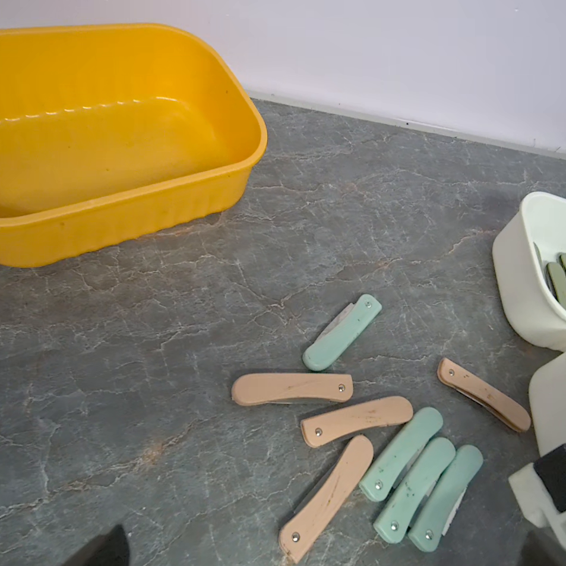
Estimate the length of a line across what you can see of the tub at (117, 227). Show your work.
Real span ≈ 17.8 cm
Edges: (61, 27), (76, 256)
Span in pixels = √((76 - 61)² + (256 - 27)²) = 229 px
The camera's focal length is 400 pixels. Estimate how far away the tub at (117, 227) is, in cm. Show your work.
Depth = focal length × real span / span in pixels = 400 × 17.8 / 229 = 31.1 cm
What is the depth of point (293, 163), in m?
0.435
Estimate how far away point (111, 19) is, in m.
0.402
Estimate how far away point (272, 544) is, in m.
0.274
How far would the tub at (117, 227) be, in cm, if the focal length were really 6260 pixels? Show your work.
Depth = focal length × real span / span in pixels = 6260 × 17.8 / 229 = 486.6 cm
